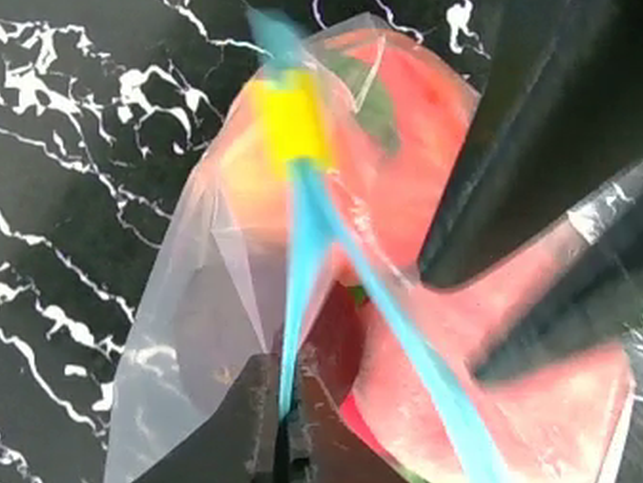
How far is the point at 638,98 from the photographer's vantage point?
10.9 cm

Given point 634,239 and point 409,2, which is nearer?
point 634,239

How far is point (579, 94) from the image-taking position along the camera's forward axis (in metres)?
0.10

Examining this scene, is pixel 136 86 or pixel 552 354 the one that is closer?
pixel 552 354

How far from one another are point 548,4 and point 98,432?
33.7 cm

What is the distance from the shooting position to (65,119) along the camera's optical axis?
1.166ft

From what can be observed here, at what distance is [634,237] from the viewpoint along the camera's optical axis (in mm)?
86

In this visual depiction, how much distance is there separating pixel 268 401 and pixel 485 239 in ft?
0.14

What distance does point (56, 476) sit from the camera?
1.221 ft

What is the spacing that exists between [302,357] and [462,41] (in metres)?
0.23

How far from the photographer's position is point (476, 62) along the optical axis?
336mm

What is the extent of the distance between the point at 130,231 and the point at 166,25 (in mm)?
98

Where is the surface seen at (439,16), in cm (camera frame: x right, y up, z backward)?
(5.2, 9.9, -33.5)

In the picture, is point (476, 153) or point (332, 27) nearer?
point (476, 153)

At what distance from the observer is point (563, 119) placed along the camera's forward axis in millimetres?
104

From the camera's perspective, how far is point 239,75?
1.134ft

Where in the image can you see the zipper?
(294, 273)

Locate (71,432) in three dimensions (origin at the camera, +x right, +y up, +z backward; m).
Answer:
(-0.127, -0.097, -0.369)
